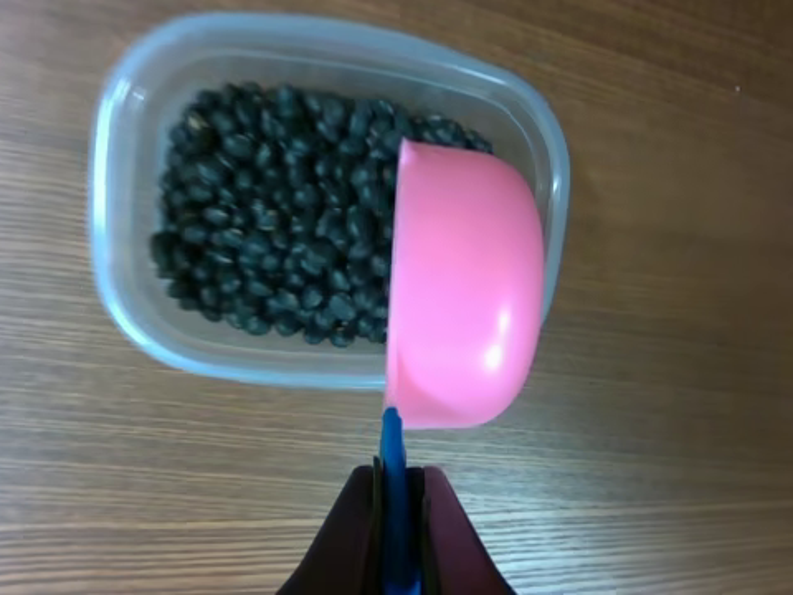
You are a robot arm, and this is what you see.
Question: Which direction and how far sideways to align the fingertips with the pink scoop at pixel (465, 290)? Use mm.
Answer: 13 right

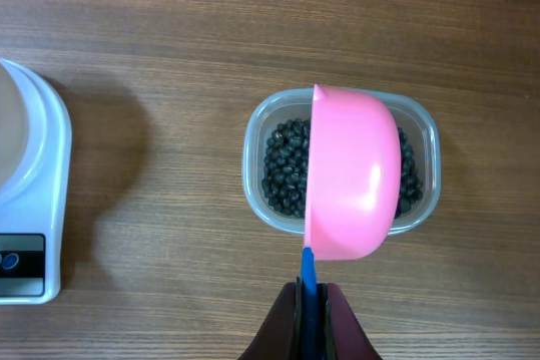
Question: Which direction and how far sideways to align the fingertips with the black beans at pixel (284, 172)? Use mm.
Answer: 26 left

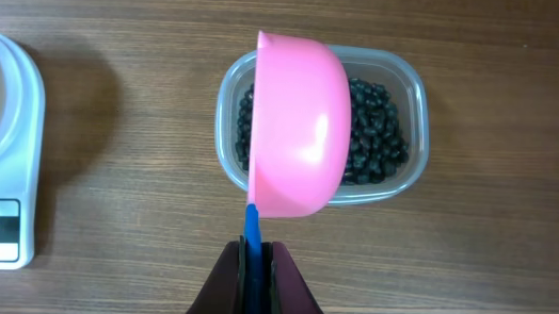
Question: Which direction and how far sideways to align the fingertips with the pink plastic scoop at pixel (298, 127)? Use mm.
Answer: 13 right

